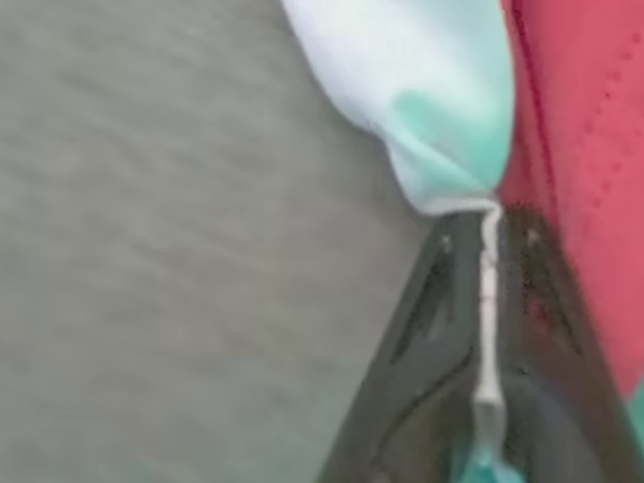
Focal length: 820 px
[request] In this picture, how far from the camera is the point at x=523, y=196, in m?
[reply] ~0.095 m
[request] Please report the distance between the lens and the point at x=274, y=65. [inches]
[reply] ~4.0 in
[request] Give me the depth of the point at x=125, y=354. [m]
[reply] ~0.100 m
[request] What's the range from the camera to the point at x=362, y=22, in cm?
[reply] ~9.4 cm
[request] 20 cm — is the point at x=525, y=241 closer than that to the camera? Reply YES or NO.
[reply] YES
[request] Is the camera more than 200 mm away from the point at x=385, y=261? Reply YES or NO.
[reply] NO
